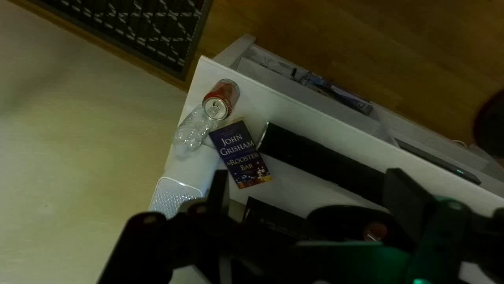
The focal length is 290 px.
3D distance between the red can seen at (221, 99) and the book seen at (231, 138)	16.7 centimeters
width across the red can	6.1 centimeters
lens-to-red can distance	61.0 centimeters
